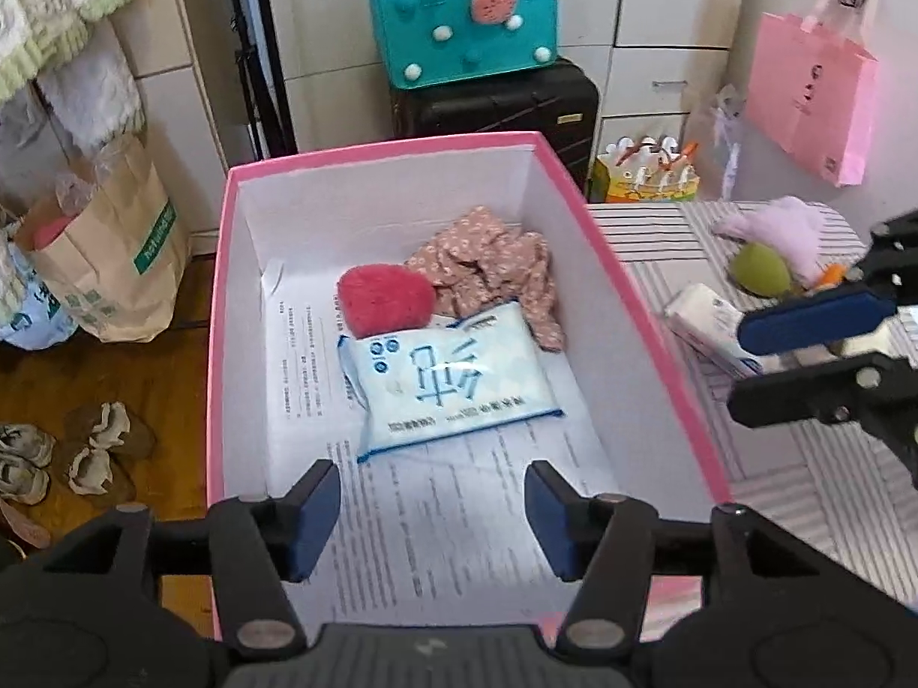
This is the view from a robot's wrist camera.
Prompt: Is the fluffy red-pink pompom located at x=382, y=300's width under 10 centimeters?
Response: yes

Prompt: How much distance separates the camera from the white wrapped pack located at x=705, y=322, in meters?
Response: Its depth is about 0.362 meters.

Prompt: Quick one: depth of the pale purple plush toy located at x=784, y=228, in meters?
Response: Maybe 0.409 meters.

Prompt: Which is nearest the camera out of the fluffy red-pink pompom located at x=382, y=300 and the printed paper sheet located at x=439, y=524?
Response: The printed paper sheet is nearer.

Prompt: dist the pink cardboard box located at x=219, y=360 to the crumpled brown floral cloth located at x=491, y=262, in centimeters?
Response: It's about 18.9 centimeters.

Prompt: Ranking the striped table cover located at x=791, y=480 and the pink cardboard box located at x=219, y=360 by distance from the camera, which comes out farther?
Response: The striped table cover, it's more distant.

